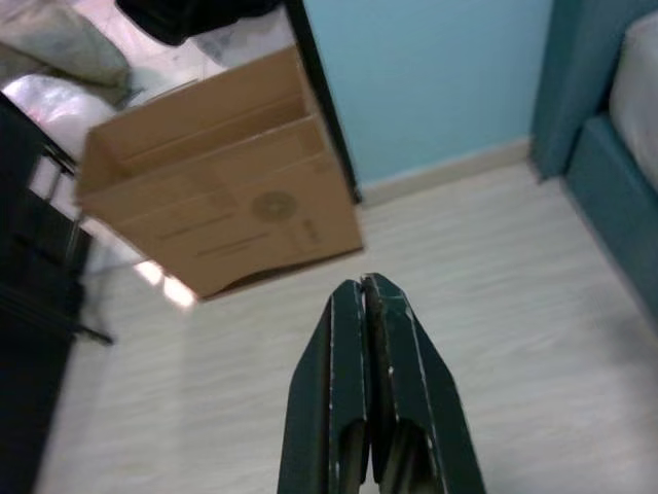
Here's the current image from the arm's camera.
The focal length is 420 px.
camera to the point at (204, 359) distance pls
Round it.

95 centimetres

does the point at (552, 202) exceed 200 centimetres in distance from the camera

no

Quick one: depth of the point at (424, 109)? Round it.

84 centimetres

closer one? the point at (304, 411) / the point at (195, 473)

the point at (304, 411)

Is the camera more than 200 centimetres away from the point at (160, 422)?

no

